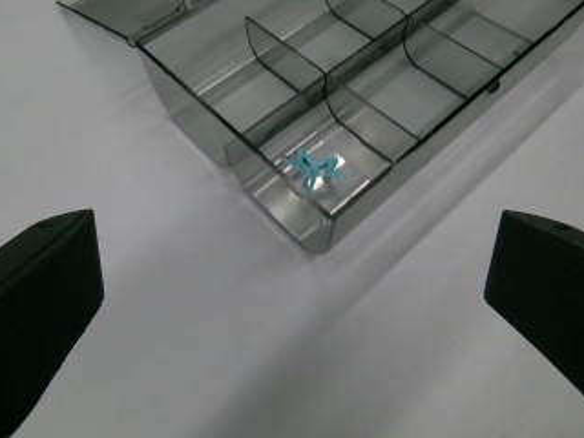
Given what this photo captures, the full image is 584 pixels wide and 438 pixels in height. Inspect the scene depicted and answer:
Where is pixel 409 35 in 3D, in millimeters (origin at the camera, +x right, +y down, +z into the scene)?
(62, -97, 213)

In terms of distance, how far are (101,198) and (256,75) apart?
106 mm

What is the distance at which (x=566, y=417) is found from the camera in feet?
0.488

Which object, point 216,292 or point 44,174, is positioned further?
point 44,174

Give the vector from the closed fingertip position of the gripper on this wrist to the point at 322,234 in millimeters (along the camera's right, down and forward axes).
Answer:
(9, 4, 41)

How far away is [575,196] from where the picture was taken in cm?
18.9

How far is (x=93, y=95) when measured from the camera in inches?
8.55

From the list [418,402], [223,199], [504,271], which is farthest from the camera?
[223,199]

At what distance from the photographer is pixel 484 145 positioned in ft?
0.660

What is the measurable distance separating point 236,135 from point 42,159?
121mm

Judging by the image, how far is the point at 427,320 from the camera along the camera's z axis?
163 millimetres

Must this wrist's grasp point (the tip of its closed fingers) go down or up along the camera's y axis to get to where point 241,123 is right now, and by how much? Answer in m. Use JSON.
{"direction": "up", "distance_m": 0.052}

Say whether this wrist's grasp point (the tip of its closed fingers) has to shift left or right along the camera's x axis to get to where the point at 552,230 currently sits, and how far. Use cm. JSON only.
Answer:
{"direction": "right", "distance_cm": 4.8}

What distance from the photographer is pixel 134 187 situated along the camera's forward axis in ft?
0.625

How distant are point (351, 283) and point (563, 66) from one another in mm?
173

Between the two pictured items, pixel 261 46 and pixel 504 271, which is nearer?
pixel 504 271

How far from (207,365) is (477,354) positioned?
0.105m

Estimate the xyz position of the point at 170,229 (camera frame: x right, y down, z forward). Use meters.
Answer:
(-0.057, 0.005, 0.181)

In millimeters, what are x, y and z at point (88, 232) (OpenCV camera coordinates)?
(-43, 3, 80)

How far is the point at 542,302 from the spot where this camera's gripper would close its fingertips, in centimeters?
5.8

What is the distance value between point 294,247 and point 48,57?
19.4 centimetres

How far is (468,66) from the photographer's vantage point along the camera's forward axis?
200 mm

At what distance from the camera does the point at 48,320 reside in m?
0.068

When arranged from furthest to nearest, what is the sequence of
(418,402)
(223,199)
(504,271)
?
(223,199), (418,402), (504,271)

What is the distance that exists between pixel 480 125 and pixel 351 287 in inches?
4.36

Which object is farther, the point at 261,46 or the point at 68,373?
the point at 261,46

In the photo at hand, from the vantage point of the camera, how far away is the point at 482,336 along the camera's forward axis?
16.1cm
